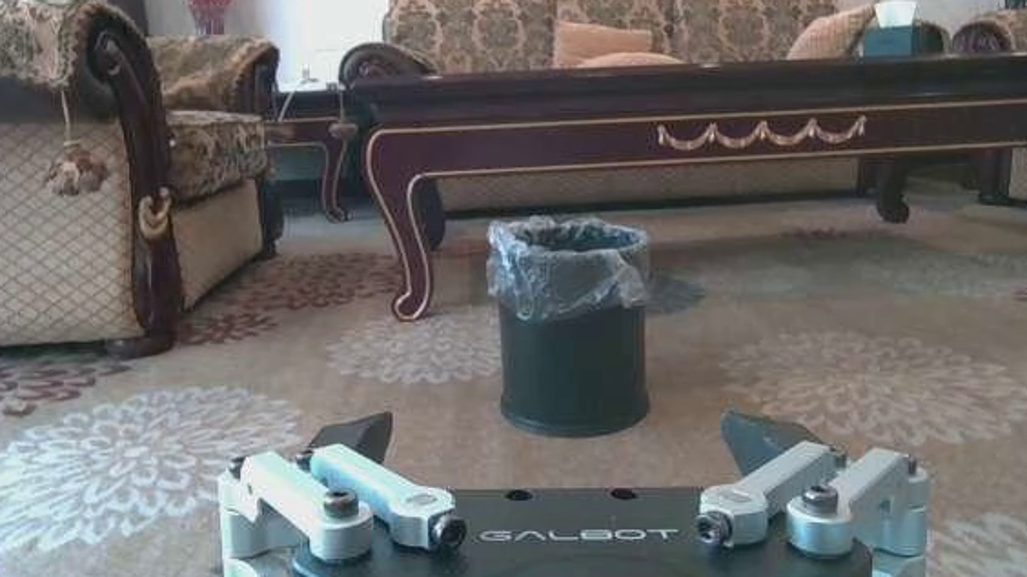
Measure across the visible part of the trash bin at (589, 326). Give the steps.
Actual size ~ 20.0 cm
Edge pixels: (501, 326), (643, 326)
Size in the image = 643 - 501 = 142 px
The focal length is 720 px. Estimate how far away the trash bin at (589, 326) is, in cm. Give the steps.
Distance from the camera = focal length * actual size / size in the image = 720 * 20.0 / 142 = 101.4 cm
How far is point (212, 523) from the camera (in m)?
0.776
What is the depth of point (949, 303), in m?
1.510
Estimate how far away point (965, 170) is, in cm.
301.7
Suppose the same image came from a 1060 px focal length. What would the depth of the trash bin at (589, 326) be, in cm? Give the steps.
Distance from the camera = focal length * actual size / size in the image = 1060 * 20.0 / 142 = 149.3 cm
